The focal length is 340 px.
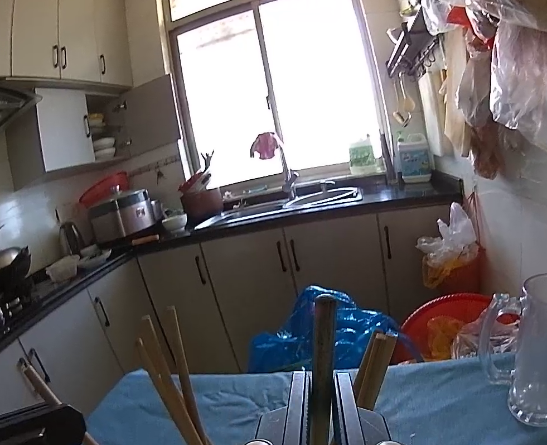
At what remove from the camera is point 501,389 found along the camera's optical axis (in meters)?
0.31

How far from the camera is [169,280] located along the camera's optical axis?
5.038 feet

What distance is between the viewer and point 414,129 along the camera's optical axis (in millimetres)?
1545

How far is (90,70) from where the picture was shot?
1562 millimetres

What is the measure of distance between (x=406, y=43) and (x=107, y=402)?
135.8 centimetres

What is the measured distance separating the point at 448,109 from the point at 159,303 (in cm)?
147.5

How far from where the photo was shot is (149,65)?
191.4 centimetres

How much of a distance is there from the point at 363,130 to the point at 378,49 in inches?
18.79

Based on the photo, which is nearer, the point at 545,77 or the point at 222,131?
the point at 545,77

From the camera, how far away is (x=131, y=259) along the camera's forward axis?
1.51m

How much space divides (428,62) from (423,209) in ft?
2.11

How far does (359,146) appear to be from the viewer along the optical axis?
1780mm

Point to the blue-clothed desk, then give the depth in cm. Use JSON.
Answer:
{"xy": [434, 427], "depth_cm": 29.2}

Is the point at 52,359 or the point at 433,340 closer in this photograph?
the point at 433,340

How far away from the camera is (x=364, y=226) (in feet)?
4.22

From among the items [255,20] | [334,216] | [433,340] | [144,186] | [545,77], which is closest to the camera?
[545,77]

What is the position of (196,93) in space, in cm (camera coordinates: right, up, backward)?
(-48.7, 81.6, -200.6)

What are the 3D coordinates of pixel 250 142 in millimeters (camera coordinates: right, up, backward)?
(-140, 475, -1984)
